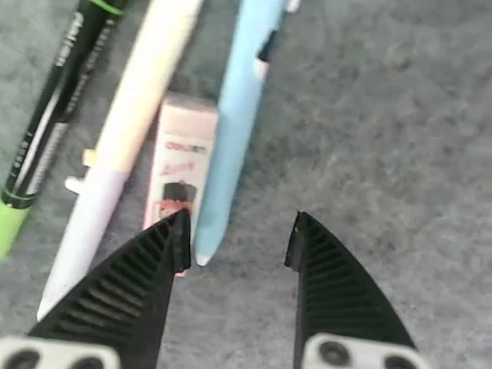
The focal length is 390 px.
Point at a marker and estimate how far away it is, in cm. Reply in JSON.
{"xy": [62, 102], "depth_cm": 11.2}
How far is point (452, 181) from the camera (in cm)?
13.1
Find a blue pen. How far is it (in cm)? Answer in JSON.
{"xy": [238, 102], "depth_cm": 11.1}
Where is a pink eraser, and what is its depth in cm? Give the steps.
Pixel: (175, 180)
Edge pixels: (174, 211), (190, 97)
Apparent size = √((190 − 174)² + (211 − 97)²) = 115 px
Physical size ≈ 3.6 cm
Depth = focal length × physical size / apparent size = 390 × 3.6 / 115 = 12.2 cm
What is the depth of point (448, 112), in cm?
12.1
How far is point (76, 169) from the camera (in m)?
0.132
